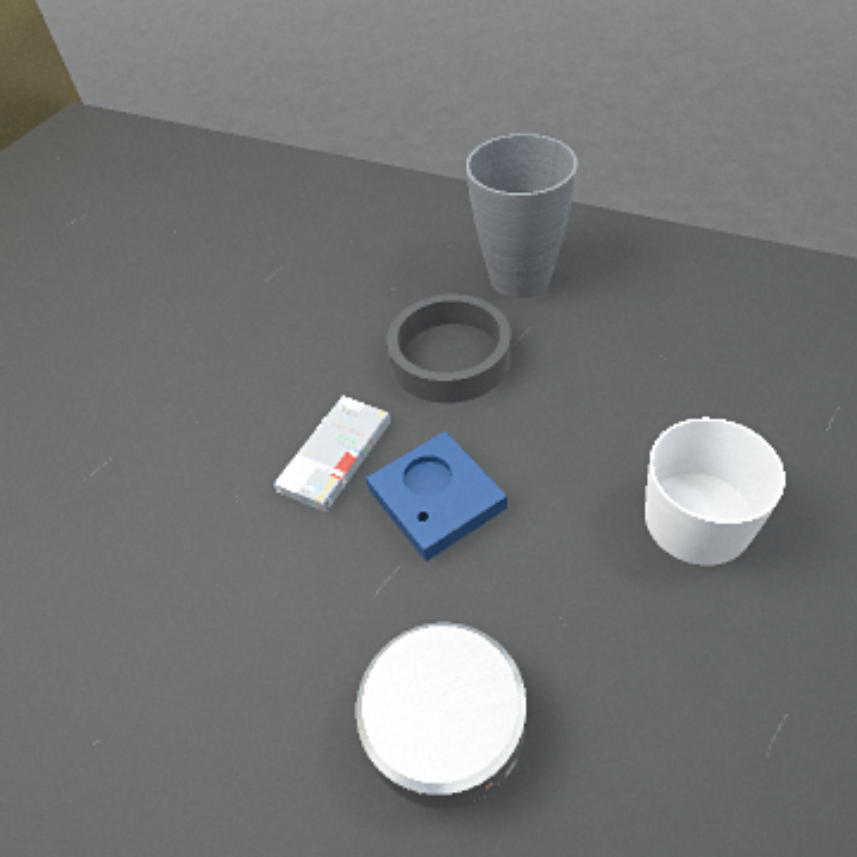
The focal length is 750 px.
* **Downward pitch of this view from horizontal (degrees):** 50°
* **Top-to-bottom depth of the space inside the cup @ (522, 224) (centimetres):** 10 centimeters
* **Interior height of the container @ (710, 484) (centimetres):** 5 centimeters
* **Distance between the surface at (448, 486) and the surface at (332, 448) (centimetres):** 9 centimeters
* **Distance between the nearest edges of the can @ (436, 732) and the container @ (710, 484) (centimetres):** 12 centimeters
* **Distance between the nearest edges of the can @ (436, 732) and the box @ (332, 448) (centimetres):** 11 centimeters
